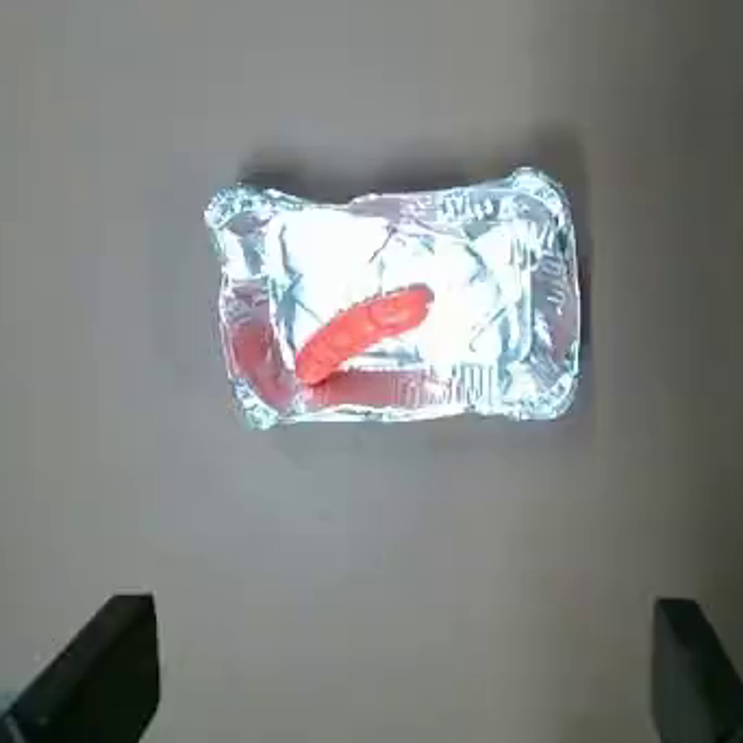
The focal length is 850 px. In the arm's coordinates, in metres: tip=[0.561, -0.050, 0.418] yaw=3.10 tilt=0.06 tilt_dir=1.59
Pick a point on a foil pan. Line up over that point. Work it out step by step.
Foil pan: pixel (487, 298)
Spot straight below the gripper: (451, 301)
Error right in the picture ~ 0.024 m
Error up in the picture ~ 0.002 m
Picture right, in the arm's axes = (cos(yaw), sin(yaw)) = (cos(3.10), sin(3.10)) = (-0.999, 0.042)
Picture up, in the arm's axes = (-sin(yaw), cos(yaw)) = (-0.042, -0.999)
Move = error right * picture right + error up * picture up = 0.024 * (-0.999, 0.042) + 0.002 * (-0.042, -0.999) = (-0.024, -0.001) m
Target = tip + move = (0.561, -0.050) + (-0.024, -0.001) = (0.537, -0.051) m
Length of the move = sqrt((-0.024)**2 + (-0.001)**2) = 0.024 m
Already lined up (within 0.02 m)? 0.024 >= 0.02, so no
